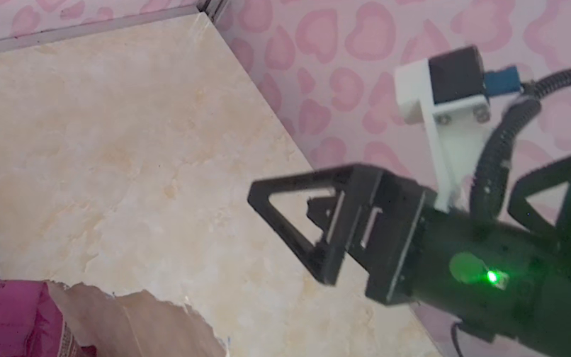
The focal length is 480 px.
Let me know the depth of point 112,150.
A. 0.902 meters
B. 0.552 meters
B.
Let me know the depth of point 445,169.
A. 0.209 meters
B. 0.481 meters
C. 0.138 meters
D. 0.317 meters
D.
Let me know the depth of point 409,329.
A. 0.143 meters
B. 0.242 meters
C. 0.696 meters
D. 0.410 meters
C.
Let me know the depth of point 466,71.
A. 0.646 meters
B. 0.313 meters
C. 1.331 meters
B.
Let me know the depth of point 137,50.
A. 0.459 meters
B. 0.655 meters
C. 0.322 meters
B.
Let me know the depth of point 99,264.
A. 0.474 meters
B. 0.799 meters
A.
